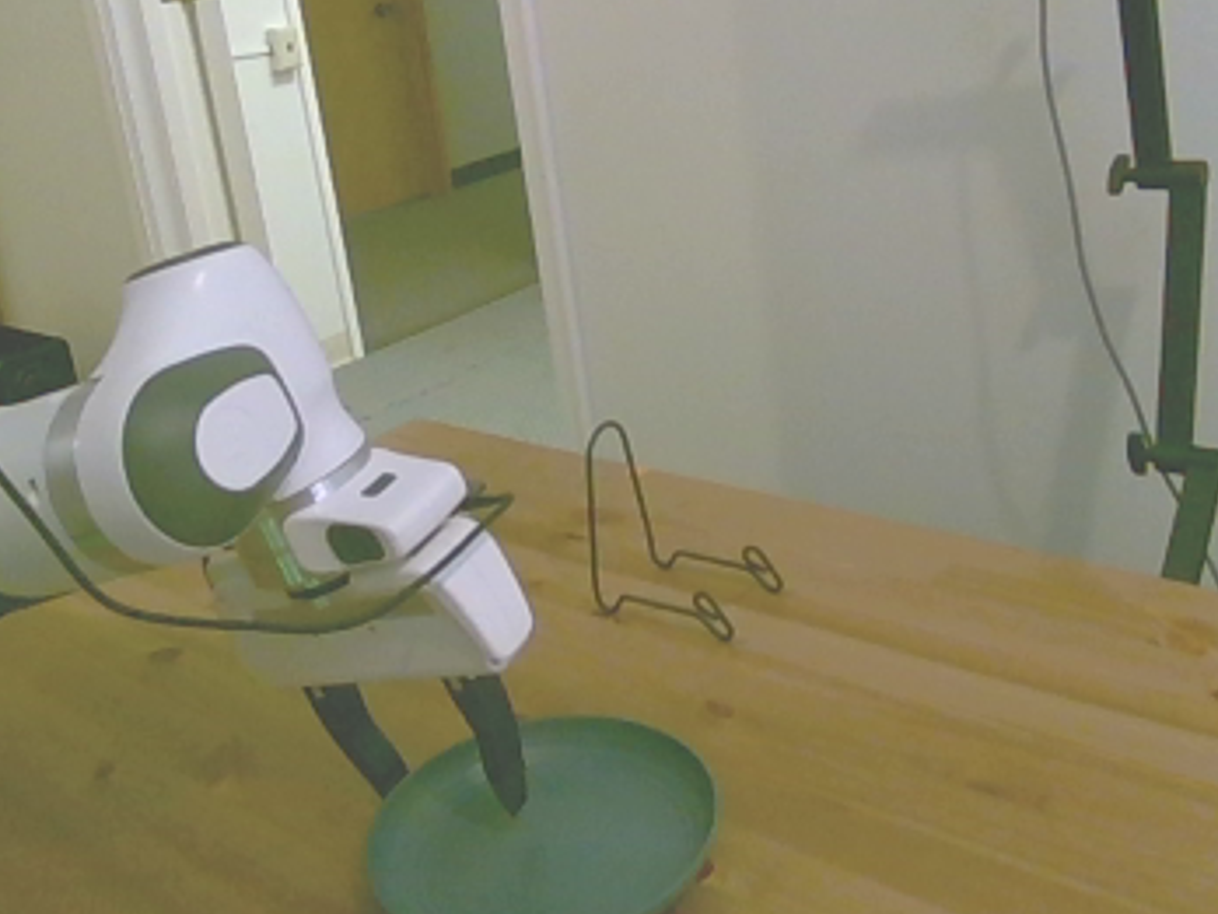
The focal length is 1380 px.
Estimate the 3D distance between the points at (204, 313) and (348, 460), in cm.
11.1
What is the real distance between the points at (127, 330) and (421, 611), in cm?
20.6
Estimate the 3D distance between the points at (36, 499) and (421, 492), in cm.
18.2
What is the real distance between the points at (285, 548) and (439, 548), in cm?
8.1
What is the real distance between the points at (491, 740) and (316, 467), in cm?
17.8
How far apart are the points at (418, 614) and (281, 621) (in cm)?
10.7
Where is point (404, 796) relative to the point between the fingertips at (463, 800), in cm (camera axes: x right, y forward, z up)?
-3.7, 1.8, -0.5
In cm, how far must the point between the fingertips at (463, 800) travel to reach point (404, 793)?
4.2
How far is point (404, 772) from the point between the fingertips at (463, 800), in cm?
4.4
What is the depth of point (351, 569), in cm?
71.0
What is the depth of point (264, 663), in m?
0.794
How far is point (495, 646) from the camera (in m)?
0.697
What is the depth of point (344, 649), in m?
0.754
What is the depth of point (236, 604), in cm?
78.4
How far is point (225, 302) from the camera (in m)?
0.681
